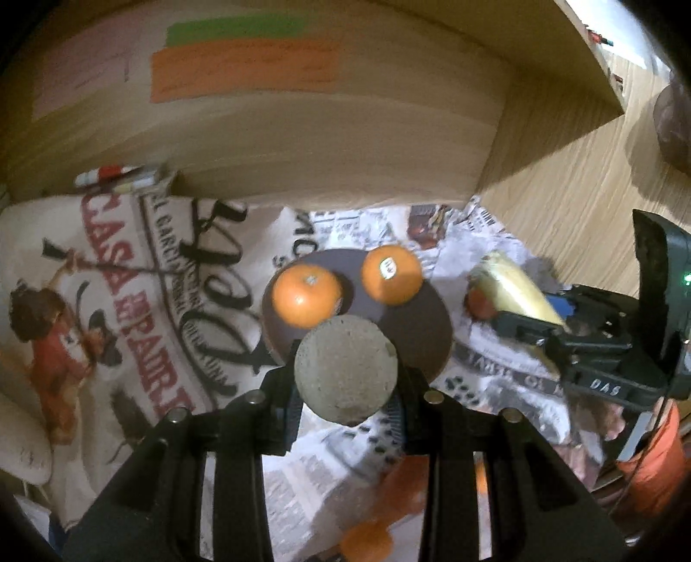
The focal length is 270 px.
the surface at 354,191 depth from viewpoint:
0.369 m.
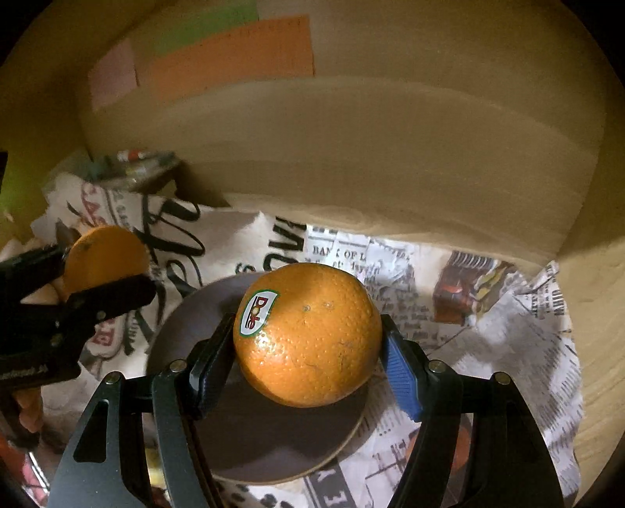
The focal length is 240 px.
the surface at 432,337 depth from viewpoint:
0.204 m.
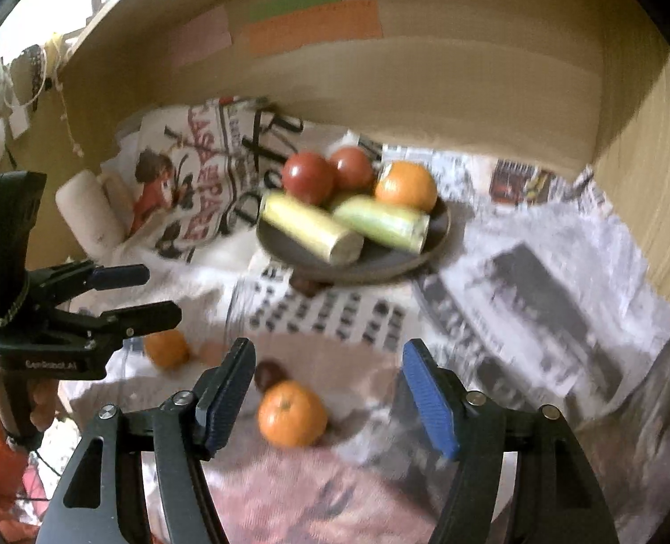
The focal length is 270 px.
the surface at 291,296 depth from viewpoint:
0.224 m.
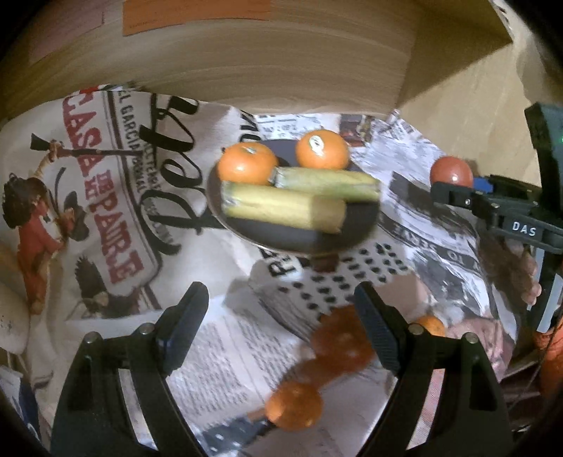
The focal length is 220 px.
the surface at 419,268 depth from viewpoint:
0.193 m.
